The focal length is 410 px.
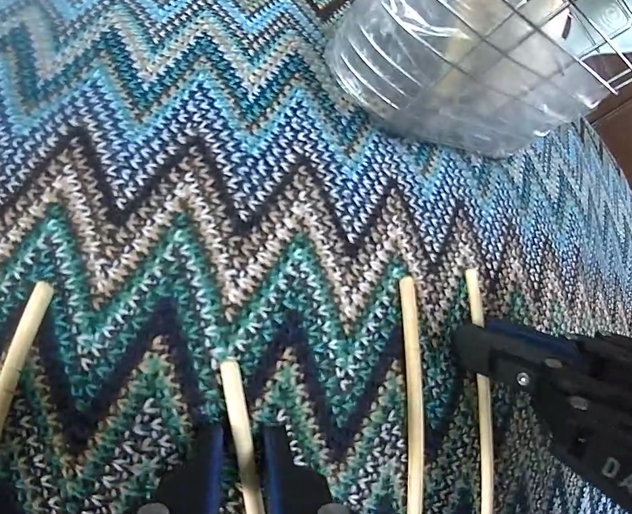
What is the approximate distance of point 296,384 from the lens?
0.417ft

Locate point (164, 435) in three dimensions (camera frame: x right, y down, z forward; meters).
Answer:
(-0.043, 0.051, 0.103)

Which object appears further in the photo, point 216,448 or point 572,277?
point 572,277

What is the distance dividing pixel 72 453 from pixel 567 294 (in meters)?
0.269

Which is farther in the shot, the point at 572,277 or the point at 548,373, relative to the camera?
the point at 572,277

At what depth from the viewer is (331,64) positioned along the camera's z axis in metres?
0.186

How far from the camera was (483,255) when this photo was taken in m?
0.190

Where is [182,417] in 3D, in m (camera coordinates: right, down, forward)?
(-0.039, 0.047, 0.107)

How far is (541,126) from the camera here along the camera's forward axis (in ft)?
0.648

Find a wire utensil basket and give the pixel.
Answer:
(479, 52)

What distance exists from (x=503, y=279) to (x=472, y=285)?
0.094ft

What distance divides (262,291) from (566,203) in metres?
0.244

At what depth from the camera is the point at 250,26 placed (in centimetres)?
18.1

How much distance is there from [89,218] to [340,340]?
0.308ft

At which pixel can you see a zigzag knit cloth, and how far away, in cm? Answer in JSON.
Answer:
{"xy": [145, 164], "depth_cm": 12.9}

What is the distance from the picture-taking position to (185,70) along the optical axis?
0.153m

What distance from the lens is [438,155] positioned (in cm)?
20.3

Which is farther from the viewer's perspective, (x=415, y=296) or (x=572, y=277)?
(x=572, y=277)

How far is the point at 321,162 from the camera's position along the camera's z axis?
0.163 m
